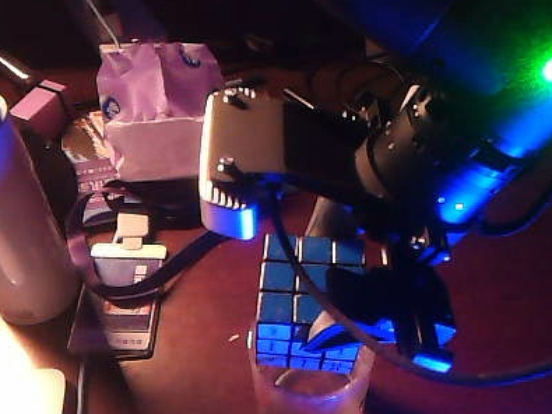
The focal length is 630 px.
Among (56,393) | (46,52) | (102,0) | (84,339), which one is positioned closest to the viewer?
(56,393)

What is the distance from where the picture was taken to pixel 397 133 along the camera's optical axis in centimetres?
26.6

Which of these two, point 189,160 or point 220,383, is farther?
point 189,160

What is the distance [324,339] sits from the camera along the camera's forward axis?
12.68 inches

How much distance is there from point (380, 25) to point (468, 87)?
0.040 metres

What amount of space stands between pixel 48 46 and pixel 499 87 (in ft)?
2.138

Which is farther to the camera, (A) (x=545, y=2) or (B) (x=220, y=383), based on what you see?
(B) (x=220, y=383)

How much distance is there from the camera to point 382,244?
0.287 meters

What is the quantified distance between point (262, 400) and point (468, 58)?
0.841 feet

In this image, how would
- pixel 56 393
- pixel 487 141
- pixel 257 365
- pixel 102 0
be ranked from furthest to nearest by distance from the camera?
pixel 102 0
pixel 56 393
pixel 257 365
pixel 487 141

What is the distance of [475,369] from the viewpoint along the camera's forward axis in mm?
467

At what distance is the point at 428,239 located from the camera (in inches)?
10.85

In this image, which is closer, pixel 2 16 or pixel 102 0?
pixel 102 0

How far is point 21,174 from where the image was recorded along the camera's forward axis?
42.6cm

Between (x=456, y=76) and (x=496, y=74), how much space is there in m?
0.015

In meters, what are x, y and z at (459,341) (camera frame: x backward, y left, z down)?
(-0.484, -0.143, 0.106)

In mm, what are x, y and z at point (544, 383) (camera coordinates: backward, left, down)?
(-457, -201, 132)

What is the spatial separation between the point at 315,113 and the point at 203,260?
28.5cm

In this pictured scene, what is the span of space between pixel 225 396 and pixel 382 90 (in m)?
0.394

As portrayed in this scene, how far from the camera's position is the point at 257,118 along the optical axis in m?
0.277

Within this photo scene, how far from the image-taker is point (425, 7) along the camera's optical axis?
219mm

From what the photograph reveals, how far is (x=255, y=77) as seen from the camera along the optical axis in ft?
2.367

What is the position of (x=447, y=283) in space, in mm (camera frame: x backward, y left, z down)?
(-522, -145, 64)
